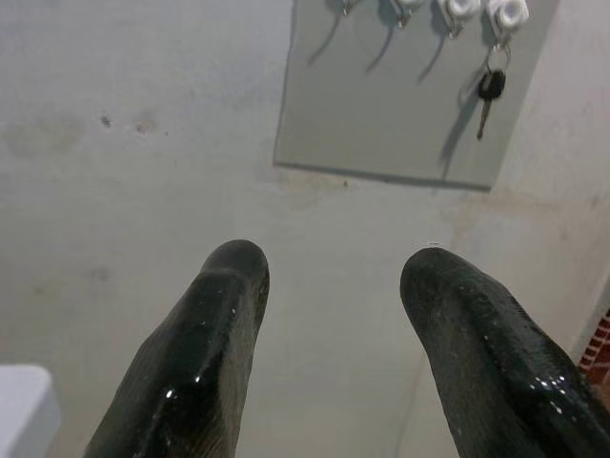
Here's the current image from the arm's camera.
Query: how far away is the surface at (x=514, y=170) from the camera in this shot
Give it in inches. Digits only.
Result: 20.6
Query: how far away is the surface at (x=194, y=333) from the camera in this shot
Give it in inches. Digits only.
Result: 2.4
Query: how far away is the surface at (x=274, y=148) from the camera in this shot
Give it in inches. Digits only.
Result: 17.7
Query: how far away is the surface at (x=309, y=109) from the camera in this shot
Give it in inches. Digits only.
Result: 17.3
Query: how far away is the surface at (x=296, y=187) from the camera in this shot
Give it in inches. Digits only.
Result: 18.6
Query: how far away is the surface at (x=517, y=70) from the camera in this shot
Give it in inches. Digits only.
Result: 18.4
